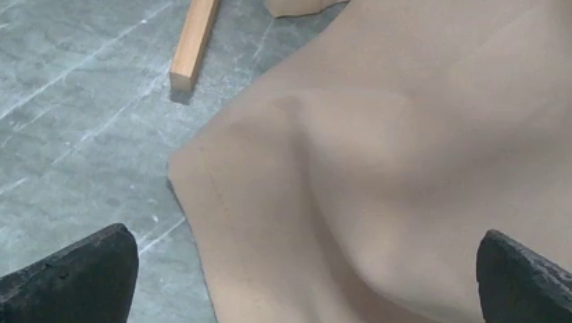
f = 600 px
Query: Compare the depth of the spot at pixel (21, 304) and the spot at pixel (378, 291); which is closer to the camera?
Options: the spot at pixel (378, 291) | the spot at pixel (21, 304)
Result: the spot at pixel (21, 304)
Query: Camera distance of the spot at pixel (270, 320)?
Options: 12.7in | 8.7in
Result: 12.7in
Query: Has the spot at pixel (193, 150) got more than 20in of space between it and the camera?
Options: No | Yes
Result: No
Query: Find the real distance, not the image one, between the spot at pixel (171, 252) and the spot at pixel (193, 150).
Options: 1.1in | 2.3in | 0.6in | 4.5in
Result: 2.3in
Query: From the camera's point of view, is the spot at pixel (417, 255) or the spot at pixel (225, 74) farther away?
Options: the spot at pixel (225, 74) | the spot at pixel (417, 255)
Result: the spot at pixel (225, 74)
